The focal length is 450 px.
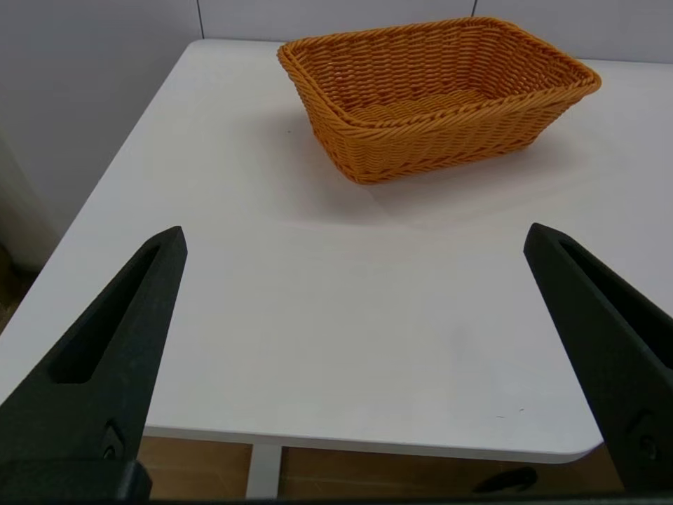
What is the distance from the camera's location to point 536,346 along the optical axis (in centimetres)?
33.2

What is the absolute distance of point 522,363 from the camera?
32.1 cm

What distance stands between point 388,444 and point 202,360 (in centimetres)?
13.5

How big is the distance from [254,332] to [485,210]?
0.819ft

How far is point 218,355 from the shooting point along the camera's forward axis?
0.311 m

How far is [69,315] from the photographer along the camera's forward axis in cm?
32.5

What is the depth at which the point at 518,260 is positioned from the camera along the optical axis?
391 millimetres

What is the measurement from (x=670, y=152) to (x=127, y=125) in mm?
821

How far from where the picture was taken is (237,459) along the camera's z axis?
0.942 meters

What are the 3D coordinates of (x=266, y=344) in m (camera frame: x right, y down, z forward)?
(-0.050, 0.065, 0.320)

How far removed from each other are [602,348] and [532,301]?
289 millimetres

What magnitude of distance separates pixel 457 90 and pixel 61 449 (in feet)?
2.054

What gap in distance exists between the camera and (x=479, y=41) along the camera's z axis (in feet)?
1.874

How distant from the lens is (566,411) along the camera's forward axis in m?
0.299

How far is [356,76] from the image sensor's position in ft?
1.754

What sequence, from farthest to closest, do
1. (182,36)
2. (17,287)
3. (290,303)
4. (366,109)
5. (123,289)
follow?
(17,287) > (182,36) > (366,109) > (290,303) > (123,289)

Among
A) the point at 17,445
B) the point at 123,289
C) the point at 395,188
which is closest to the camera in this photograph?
the point at 17,445

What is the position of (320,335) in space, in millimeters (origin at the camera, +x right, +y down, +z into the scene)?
(-12, 60, 328)

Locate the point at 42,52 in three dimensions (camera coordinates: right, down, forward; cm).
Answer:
(-46.9, -31.9, 71.0)

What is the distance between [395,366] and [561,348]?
12.6 centimetres

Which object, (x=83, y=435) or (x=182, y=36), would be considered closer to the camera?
(x=83, y=435)

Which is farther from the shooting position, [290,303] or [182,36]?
[182,36]

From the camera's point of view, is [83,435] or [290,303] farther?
[290,303]
